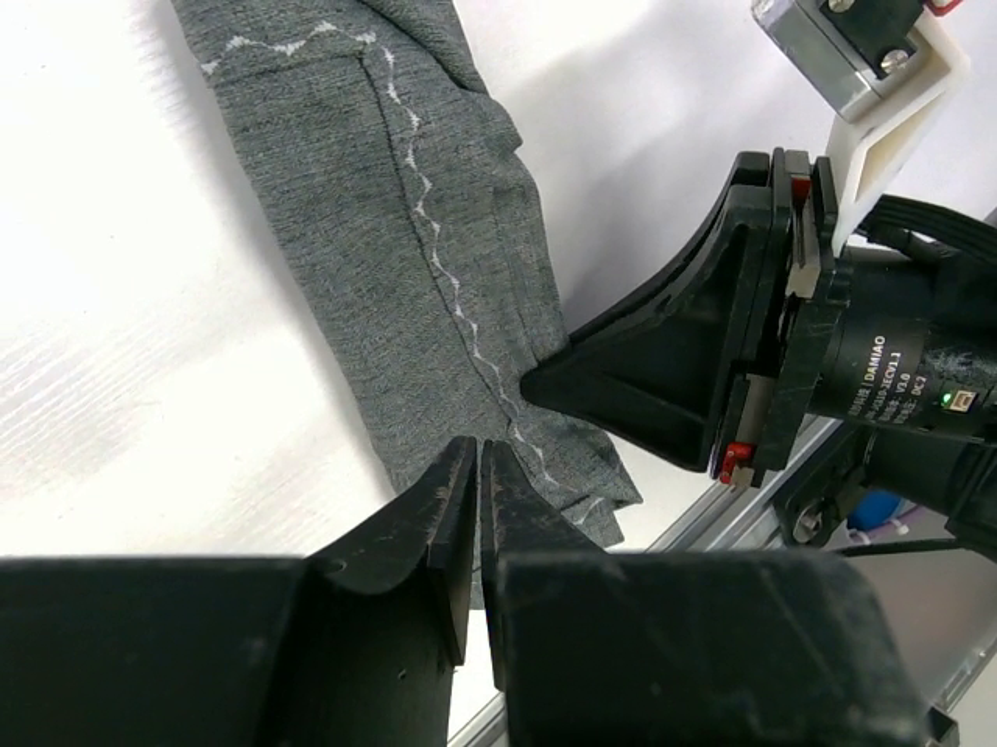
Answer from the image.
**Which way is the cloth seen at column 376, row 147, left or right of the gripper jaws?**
Left.

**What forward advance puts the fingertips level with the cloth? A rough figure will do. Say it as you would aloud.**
Three inches.

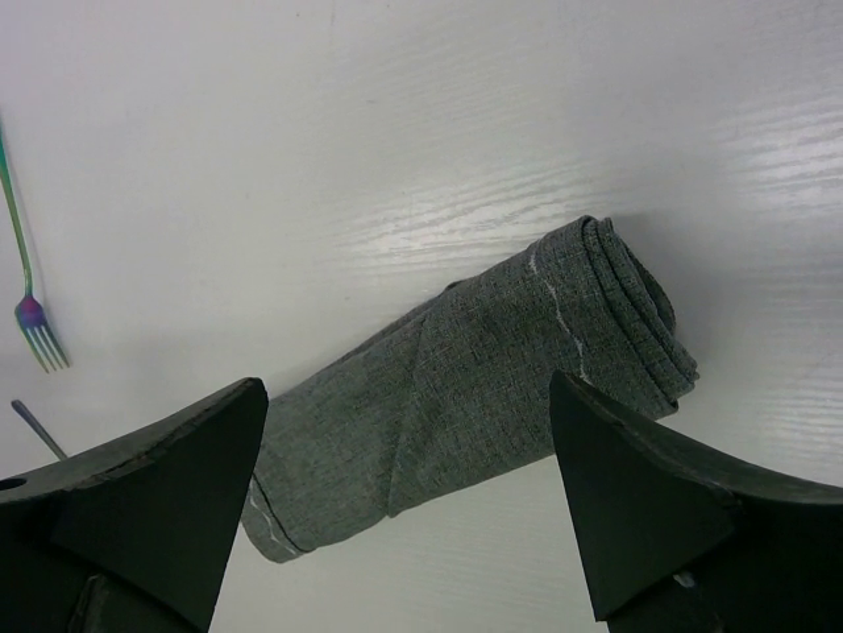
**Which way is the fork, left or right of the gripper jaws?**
Left.

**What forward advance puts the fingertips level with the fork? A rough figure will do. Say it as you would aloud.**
Seven inches.

